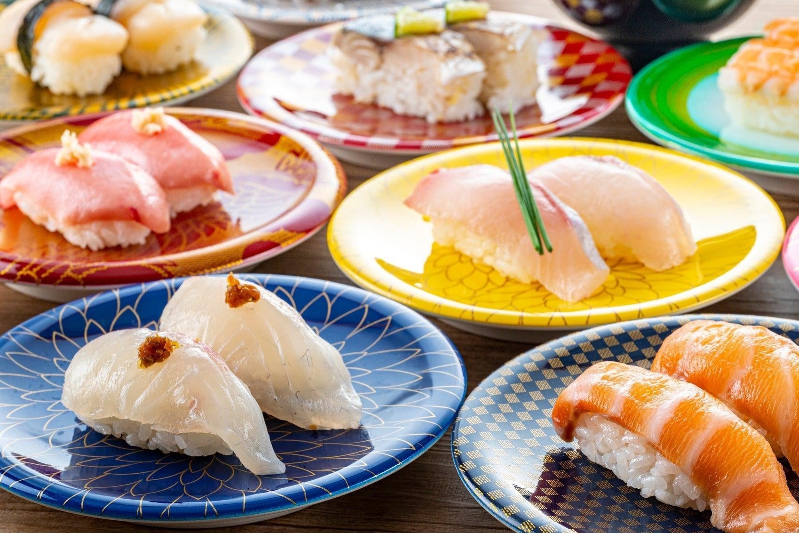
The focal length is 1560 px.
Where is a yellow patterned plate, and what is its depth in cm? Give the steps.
Location: (530, 307)
Edge pixels: (331, 250), (782, 235)
Size in pixels = sqrt((782 - 331)^2 + (250 - 235)^2) = 451 px
Real size: about 14.9 cm
Depth = focal length * real size / size in pixels = 1560 * 14.9 / 451 = 51.5 cm
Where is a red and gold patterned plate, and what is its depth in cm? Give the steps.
Location: (404, 137)
Edge pixels: (243, 103), (624, 89)
Size in pixels = sqrt((624 - 243)^2 + (103 - 89)^2) = 381 px
Real size: about 16.1 cm
Depth = focal length * real size / size in pixels = 1560 * 16.1 / 381 = 65.9 cm
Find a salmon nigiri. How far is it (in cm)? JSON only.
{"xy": [682, 450], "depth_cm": 39.2}
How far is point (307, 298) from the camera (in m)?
0.486
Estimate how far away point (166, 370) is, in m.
0.413
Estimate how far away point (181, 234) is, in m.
0.547
